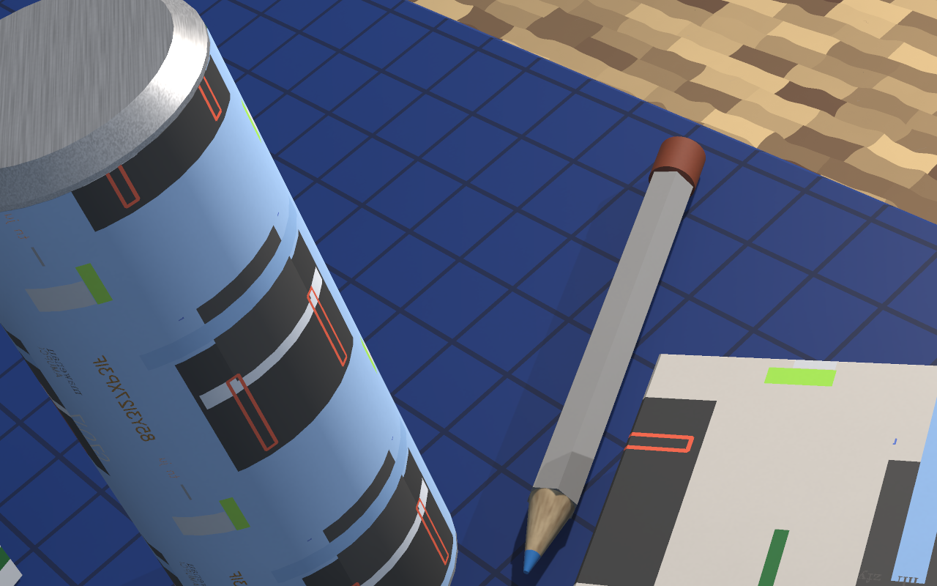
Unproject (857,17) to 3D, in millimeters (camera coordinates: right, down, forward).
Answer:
(307, -217, 1567)

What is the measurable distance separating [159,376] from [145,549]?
113 mm

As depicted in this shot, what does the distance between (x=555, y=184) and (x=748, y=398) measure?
0.12 metres

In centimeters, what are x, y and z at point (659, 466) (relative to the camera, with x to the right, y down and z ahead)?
(3.5, 3.2, 36.2)

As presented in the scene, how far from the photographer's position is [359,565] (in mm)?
362

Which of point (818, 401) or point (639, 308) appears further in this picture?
point (639, 308)

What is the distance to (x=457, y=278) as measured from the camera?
0.46 meters

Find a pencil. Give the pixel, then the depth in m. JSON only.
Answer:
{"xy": [610, 345], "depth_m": 0.410}

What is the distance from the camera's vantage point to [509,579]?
38.7 cm

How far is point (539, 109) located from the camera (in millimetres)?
492

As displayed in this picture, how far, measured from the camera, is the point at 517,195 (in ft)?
1.54

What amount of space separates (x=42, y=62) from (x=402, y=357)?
0.15 meters

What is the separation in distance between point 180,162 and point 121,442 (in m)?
0.06

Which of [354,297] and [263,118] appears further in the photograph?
[263,118]

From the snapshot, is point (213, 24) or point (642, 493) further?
point (213, 24)

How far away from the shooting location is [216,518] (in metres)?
0.34

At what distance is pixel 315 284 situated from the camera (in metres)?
0.34

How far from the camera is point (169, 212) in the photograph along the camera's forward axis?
305 mm
